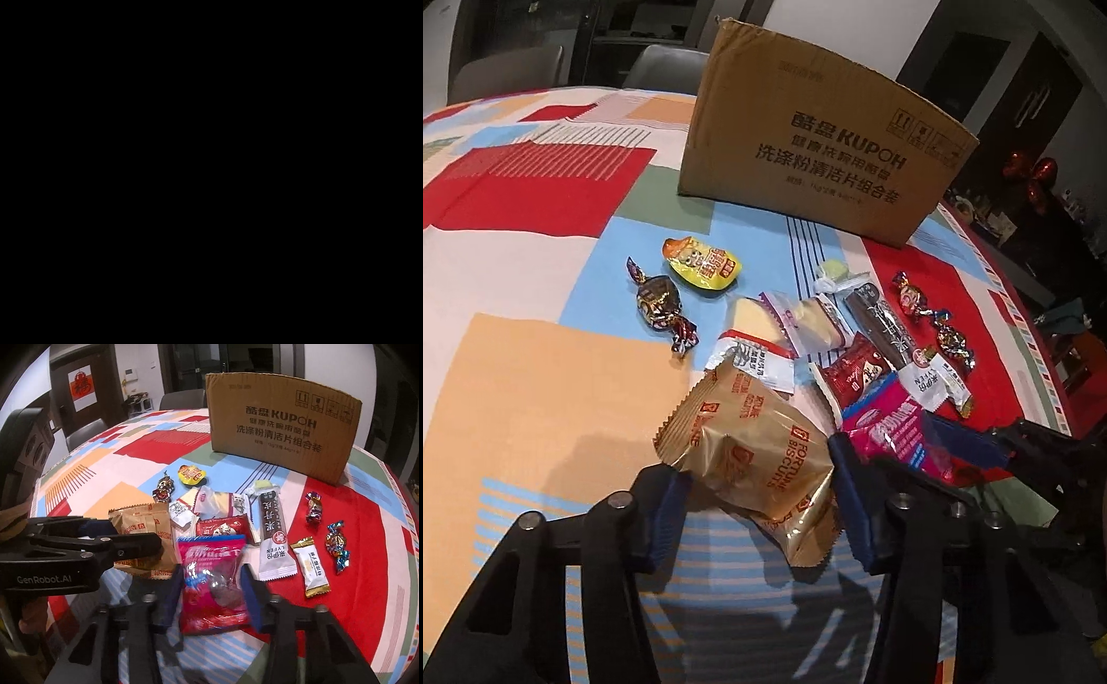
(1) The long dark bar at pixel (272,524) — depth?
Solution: Depth: 144 millimetres.
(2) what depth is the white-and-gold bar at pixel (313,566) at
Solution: It's roughly 118 millimetres from the lens.
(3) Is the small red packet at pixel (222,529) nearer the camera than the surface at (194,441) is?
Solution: yes
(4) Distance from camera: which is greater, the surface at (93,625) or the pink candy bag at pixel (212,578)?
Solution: the pink candy bag at pixel (212,578)
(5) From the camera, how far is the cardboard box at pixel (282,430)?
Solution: Maybe 186 millimetres.
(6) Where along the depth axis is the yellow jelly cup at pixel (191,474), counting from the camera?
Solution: The yellow jelly cup at pixel (191,474) sits about 208 millimetres away.
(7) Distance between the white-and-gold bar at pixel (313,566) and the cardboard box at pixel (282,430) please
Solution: Somewhere around 184 millimetres.
